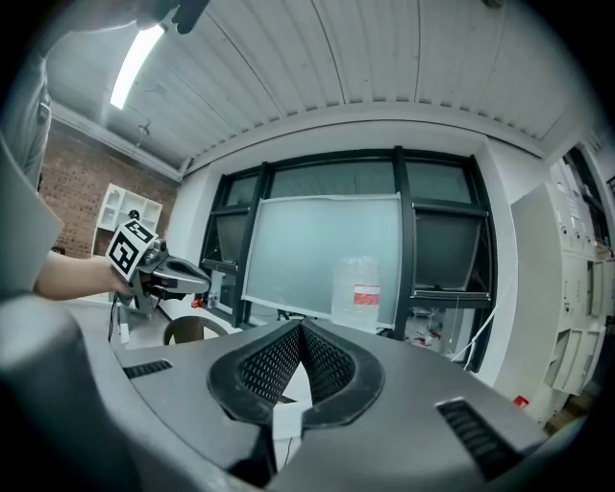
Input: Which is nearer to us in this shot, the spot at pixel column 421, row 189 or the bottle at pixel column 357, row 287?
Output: Should be the bottle at pixel column 357, row 287.
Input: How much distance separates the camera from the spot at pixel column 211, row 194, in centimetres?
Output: Somewhere near 194.7 cm.
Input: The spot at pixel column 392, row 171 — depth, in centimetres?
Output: It's roughly 134.3 cm from the lens.
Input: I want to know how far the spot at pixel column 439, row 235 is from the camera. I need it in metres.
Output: About 1.080 m from the camera.
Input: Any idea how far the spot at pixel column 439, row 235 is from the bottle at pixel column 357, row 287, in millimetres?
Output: roughly 1112 mm
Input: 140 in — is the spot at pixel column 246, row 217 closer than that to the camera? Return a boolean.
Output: True
